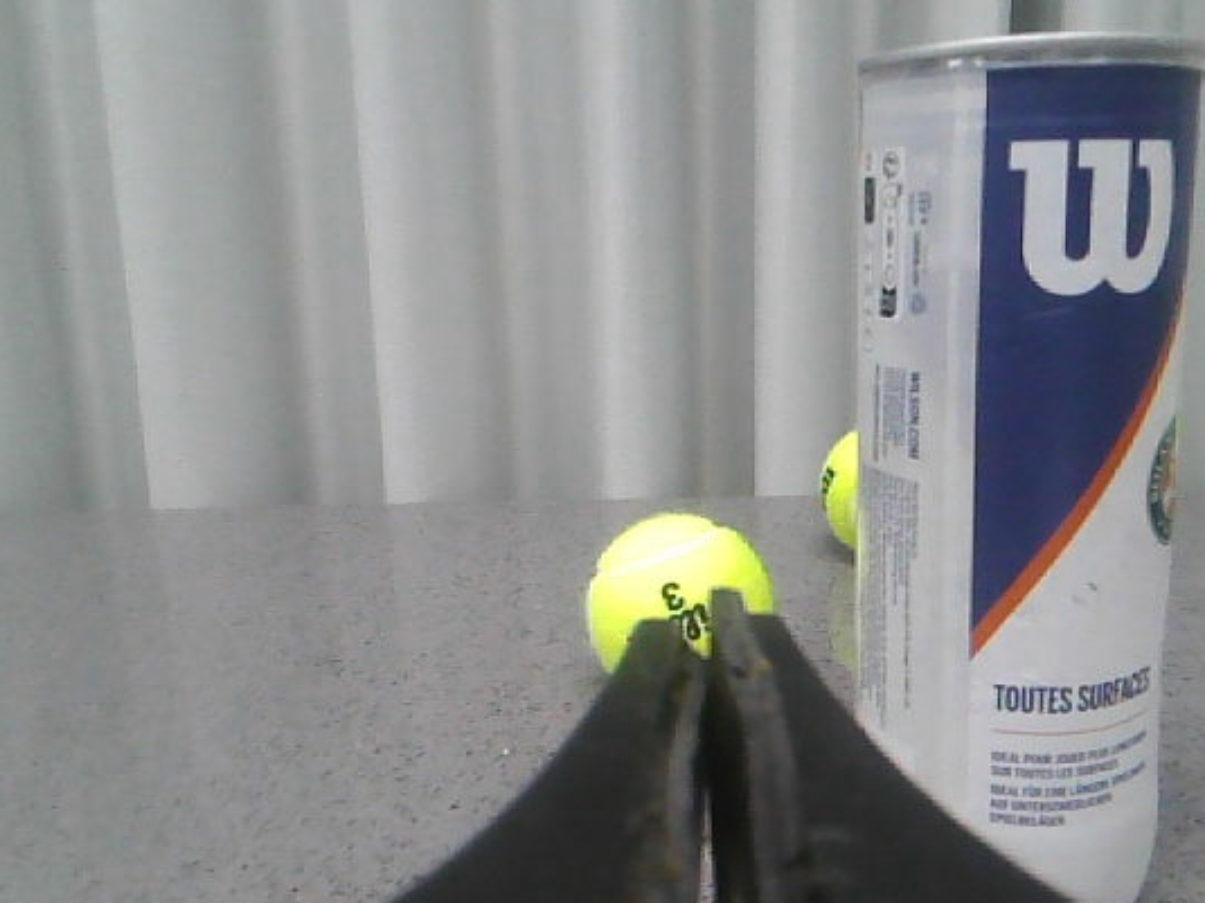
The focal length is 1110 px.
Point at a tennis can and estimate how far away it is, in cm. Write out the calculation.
Pixel: (1037, 444)
Endpoints: (858, 459), (1175, 478)
Apparent size = sqrt((1175 - 858)**2 + (478 - 459)**2) = 318 px
Real size ~ 7.1 cm
Distance from the camera = focal length * real size / apparent size = 1110 * 7.1 / 318 = 24.8 cm
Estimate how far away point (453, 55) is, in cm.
61.8
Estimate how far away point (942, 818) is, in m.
0.07
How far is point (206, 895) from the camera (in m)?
0.29
